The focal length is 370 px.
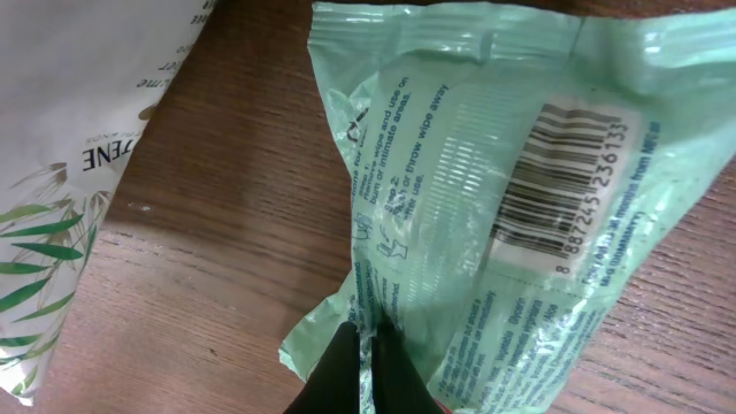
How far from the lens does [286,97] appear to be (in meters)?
0.097

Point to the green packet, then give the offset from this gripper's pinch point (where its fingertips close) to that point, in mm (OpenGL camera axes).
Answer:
[483, 230], offset (22, 30, 26)

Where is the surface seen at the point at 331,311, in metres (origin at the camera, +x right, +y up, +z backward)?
(-0.011, -0.034, -0.121)

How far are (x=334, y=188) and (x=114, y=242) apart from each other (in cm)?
8.7

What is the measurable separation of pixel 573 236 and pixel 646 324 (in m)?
0.066

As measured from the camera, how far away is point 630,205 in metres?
0.065

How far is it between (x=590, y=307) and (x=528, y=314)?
12 millimetres

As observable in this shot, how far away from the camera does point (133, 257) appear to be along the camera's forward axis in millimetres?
133

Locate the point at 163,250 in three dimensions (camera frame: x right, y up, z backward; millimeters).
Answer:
(-70, -15, -129)

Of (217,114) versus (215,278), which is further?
(215,278)

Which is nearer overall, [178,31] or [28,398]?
[178,31]

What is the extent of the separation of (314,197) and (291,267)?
27 mm

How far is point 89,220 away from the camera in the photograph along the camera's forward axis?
0.100 m

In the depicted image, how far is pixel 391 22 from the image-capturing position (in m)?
0.081

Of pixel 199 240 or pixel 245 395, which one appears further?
pixel 245 395

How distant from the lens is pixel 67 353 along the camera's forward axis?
0.554 feet

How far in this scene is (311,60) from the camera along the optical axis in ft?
0.300

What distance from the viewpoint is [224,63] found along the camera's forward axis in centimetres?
9.6
